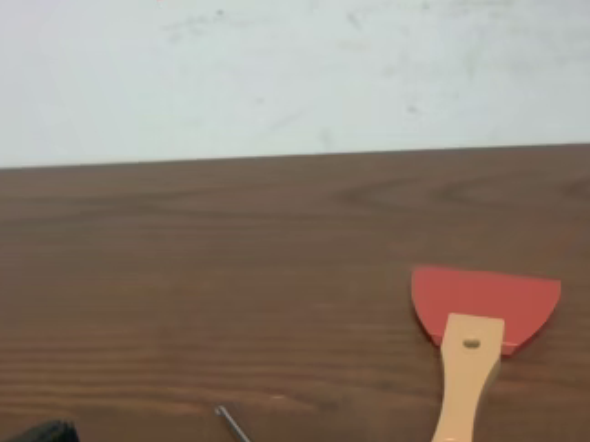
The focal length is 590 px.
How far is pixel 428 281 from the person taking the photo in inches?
15.12

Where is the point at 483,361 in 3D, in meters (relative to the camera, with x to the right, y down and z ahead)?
(0.103, 0.076, 0.308)

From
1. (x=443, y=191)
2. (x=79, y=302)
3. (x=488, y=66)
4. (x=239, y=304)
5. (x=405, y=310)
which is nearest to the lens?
(x=405, y=310)

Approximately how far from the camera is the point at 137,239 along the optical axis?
1.691 ft

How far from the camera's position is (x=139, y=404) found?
34.3 cm

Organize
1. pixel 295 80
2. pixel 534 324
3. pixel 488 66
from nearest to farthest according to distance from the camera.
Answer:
1. pixel 534 324
2. pixel 488 66
3. pixel 295 80

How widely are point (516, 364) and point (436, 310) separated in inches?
2.28

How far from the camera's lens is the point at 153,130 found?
64.6 centimetres

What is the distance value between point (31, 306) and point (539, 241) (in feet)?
1.24

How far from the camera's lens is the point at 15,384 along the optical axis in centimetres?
37.3

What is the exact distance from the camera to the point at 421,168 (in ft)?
1.87

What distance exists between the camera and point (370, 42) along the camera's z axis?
56.8 centimetres

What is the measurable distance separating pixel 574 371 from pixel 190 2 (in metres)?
0.47

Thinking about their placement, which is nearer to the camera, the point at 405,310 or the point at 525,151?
the point at 405,310

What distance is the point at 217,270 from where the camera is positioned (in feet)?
1.50

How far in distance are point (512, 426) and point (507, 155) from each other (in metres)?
0.35

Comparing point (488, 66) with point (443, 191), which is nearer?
point (443, 191)

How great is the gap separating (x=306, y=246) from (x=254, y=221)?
68 millimetres

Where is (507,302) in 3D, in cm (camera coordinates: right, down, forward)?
(13.2, 5.1, 35.2)

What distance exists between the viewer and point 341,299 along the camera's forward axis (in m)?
0.41

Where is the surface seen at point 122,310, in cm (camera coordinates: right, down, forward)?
(-11.7, 6.3, 42.7)

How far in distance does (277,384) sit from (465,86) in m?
0.37

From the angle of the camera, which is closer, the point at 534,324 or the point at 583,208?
the point at 534,324
